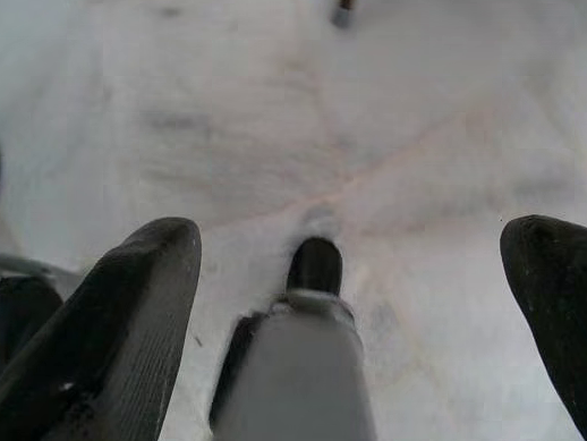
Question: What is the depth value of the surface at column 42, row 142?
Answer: 68.1 centimeters

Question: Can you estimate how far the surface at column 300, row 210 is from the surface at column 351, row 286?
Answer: 12.6 centimeters

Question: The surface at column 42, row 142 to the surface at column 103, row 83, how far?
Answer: 13.6 centimeters

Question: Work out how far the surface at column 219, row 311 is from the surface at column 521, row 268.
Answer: 60.0 centimeters

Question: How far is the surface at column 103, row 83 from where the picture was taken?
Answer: 65.8 centimeters

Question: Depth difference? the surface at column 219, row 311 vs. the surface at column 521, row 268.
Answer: 56.7 centimeters

